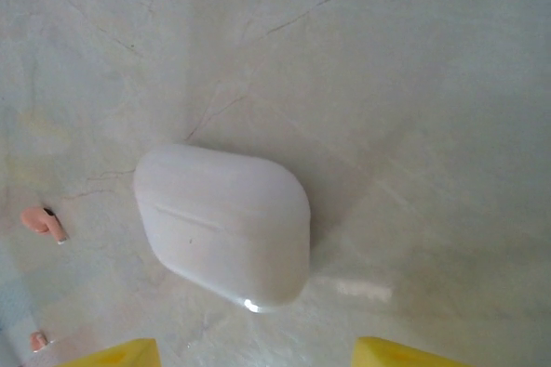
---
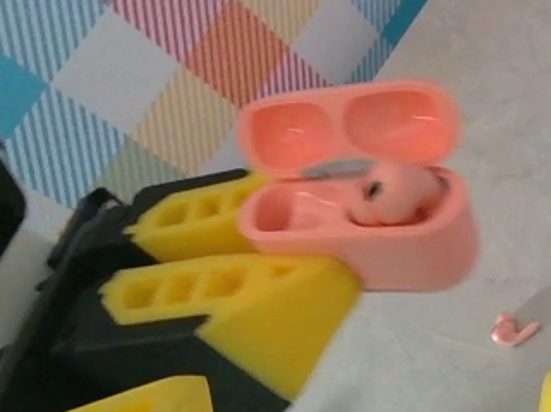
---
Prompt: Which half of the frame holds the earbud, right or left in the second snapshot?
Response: right

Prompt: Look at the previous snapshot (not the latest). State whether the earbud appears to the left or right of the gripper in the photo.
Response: left

